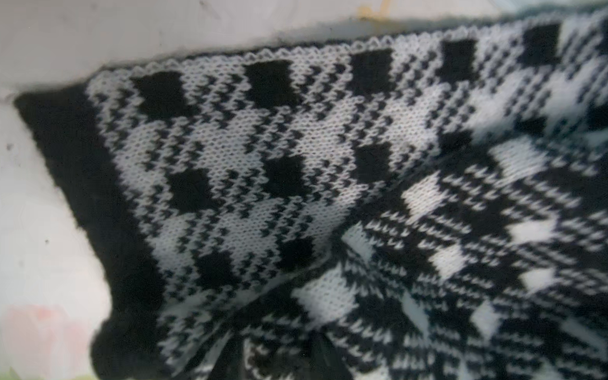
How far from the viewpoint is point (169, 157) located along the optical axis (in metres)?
0.110

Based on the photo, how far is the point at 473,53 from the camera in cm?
13.1

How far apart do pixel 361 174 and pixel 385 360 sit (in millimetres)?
73

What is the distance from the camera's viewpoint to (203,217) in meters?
0.119

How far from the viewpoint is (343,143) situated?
0.126 metres

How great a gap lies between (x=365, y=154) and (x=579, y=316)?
0.462ft

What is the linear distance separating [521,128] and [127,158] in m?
0.192

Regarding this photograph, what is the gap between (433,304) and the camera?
0.452ft

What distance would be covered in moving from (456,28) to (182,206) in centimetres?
14.7

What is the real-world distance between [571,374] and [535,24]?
163 millimetres

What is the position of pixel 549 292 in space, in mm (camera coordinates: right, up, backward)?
(127, -50, -149)

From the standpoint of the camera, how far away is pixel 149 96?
103 mm

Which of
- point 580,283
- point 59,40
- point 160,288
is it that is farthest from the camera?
point 580,283

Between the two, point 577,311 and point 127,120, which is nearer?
point 127,120

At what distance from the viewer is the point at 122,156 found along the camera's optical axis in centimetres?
10.5

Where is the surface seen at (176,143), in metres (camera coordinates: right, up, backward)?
(-0.056, 0.019, -0.109)

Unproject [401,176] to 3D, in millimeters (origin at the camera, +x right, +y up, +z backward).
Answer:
(48, 6, -137)

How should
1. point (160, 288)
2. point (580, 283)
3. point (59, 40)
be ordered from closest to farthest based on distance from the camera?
1. point (59, 40)
2. point (160, 288)
3. point (580, 283)

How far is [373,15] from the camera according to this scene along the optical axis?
0.388ft

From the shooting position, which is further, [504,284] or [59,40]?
[504,284]

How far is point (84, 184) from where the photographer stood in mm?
104

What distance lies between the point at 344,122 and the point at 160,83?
82 millimetres

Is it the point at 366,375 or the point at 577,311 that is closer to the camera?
the point at 366,375
